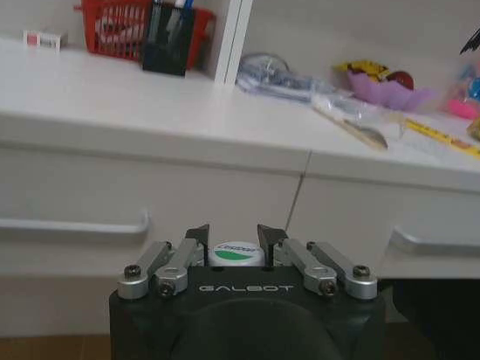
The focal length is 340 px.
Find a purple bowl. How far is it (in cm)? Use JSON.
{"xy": [391, 94], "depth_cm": 77.1}
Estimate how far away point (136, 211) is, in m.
0.322
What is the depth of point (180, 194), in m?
0.323
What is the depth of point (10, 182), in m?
0.287
